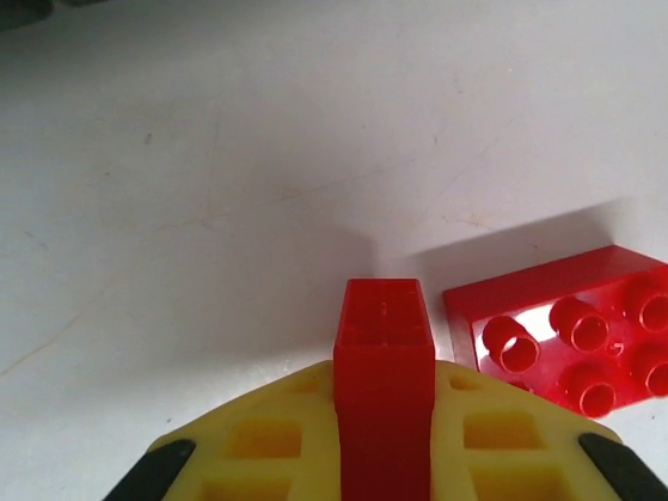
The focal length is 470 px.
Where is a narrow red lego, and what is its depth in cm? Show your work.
Pixel: (380, 340)
Edge pixels: (334, 389), (434, 389)
Size in pixels = 434 - 334 = 100 px
True size: about 1.5 cm
Depth = focal length * true size / size in pixels = 470 * 1.5 / 100 = 7.0 cm
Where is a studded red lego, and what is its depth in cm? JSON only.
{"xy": [575, 333], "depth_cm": 10.1}
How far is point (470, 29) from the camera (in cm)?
10.5
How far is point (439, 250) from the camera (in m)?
0.113
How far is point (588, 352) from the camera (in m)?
0.098
